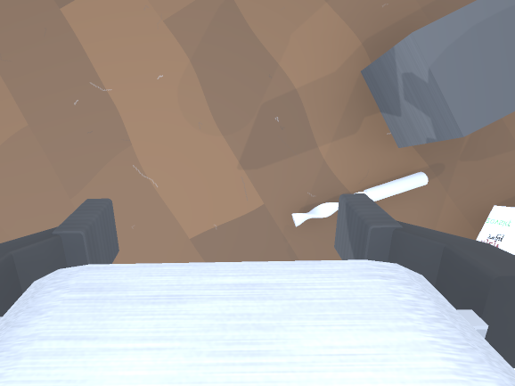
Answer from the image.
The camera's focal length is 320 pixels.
the move, not forward, that aims the claw at the spot at pixel (111,20)? Tell me briefly.
It needs 6.1 cm to the left and 8.4 cm up.
How far away from the viewer does the block near (460,70) sit? Tell me briefly.
Looks like 12.9 cm.
Tool tip moves 3 cm along its heading. Still short of the drill bit near (371,192) afterwards? Yes or no?
Yes.
Please say if the drill bit near (371,192) is on the left or right of the tool. Tell me briefly.
For the drill bit near (371,192), it's right.
Tell the distance of the fingers tips to the spot at pixel (304,79). Tell me briefly.
approx 9.5 cm
How far forward along the approach axis does the spot at pixel (111,20) sit relative to the gripper's fingertips? Tell me briefly.
Looks like 7.4 cm.
